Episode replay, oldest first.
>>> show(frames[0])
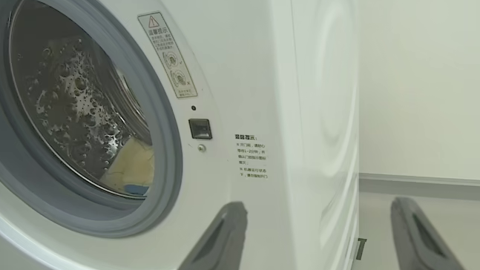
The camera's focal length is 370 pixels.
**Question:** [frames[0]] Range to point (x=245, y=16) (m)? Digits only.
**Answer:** 0.309

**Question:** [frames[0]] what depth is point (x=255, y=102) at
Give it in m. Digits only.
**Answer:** 0.337

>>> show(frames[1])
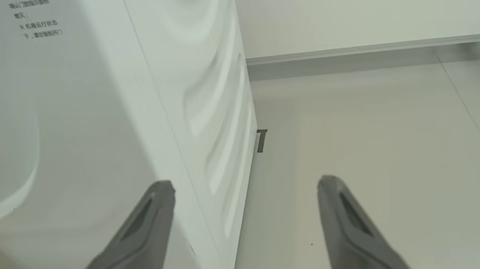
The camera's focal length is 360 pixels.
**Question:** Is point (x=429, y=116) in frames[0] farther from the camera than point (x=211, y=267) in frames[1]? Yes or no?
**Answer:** Yes

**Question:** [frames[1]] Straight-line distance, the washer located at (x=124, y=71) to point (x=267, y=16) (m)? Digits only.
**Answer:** 0.601

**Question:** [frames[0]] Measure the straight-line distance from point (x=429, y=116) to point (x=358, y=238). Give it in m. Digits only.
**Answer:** 0.349

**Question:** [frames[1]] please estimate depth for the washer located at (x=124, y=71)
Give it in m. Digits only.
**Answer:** 0.271

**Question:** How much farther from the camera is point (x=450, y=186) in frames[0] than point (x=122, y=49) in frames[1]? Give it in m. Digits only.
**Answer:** 0.710

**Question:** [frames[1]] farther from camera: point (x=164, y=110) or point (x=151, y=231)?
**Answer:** point (x=164, y=110)

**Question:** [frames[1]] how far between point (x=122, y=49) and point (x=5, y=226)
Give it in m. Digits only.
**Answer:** 0.278

